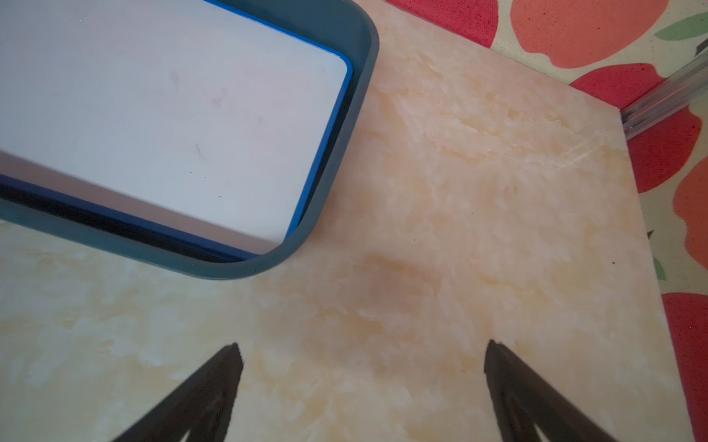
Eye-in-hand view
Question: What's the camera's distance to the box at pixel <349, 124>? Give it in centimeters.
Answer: 18.5

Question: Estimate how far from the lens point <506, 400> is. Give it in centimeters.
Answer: 8.1

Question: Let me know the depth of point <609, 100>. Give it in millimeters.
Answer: 443

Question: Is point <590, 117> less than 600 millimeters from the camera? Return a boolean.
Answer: true

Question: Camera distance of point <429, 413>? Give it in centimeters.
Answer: 19.7

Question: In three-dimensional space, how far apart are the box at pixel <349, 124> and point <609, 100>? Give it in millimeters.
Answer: 539

